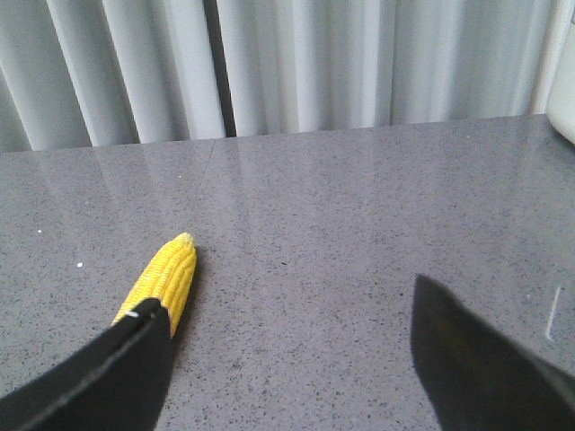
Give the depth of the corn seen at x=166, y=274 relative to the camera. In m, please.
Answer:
I'd say 0.407 m.
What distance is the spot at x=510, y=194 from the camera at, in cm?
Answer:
It's roughly 56.0 cm from the lens.
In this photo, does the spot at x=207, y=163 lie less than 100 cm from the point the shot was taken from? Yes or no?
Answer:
Yes.
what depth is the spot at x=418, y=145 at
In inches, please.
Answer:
Looks like 27.8 in.
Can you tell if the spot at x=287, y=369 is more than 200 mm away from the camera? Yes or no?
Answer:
Yes.
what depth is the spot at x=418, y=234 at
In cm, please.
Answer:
Its depth is about 50.4 cm.
